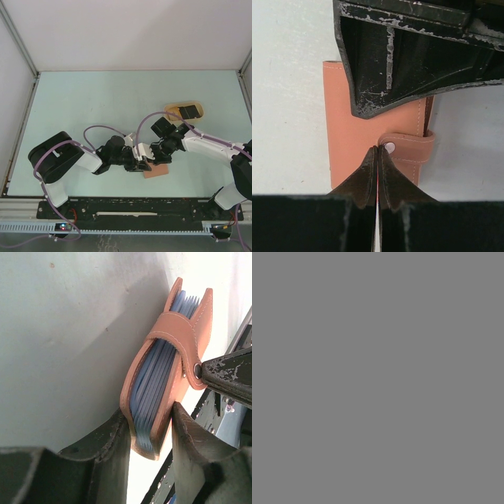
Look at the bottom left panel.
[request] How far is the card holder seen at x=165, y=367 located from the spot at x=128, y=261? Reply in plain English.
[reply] Looks like 6.1 centimetres.
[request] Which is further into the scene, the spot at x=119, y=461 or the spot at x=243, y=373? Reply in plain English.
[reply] Probably the spot at x=243, y=373.
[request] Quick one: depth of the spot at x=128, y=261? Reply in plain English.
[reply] 12.3 centimetres or so.
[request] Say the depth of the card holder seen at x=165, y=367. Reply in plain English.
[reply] The camera is 12.5 centimetres from the card holder seen at x=165, y=367.
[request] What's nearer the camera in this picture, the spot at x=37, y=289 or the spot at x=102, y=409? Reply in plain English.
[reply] The spot at x=37, y=289.
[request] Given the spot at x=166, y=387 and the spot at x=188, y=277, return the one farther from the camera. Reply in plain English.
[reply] The spot at x=188, y=277 is the farther one.
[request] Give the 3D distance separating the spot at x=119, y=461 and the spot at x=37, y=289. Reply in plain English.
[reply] That's roughly 7.2 centimetres.
